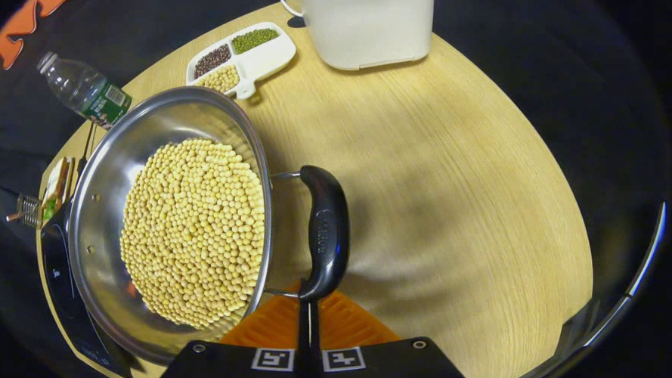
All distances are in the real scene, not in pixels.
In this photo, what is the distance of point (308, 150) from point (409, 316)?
184mm

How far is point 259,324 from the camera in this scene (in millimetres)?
88

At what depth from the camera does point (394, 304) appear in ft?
0.55

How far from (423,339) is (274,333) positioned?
0.06 metres

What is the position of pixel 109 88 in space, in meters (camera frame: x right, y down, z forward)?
(-0.292, -0.149, 0.185)

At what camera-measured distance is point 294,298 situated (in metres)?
0.11

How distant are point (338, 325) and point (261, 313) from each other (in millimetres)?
37

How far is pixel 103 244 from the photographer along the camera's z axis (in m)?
0.19

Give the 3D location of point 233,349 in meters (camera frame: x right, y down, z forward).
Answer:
(-0.032, 0.063, 0.060)

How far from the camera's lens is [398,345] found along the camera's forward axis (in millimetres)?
67

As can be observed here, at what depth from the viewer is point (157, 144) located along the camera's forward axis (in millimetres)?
226

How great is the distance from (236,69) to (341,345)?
1.084 ft

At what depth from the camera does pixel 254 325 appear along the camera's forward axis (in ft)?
0.28

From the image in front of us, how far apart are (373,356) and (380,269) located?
11.7 cm

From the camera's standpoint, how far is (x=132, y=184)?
223 mm

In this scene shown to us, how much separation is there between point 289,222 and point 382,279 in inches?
3.56

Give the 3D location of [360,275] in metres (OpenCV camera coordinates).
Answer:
(0.020, 0.076, 0.178)

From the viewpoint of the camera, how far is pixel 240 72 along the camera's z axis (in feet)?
0.84
